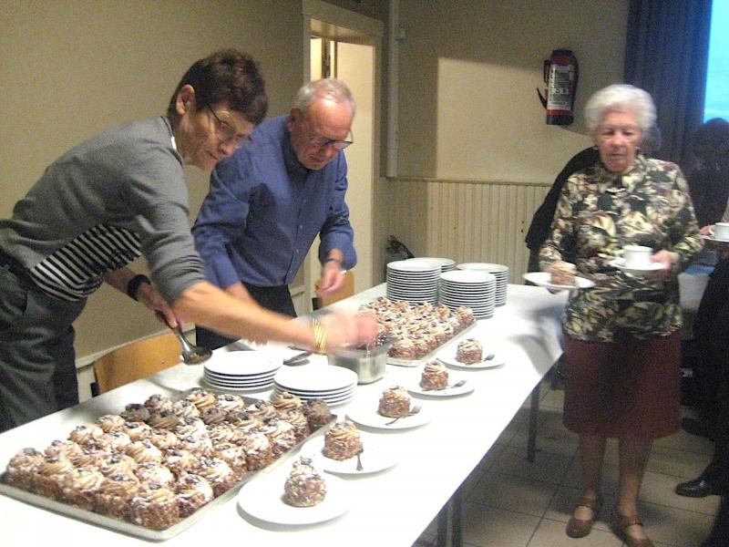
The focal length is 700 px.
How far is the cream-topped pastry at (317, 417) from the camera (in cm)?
148.6
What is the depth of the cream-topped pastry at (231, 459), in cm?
125.7
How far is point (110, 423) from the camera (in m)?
1.37
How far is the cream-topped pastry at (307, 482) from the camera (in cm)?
116.9
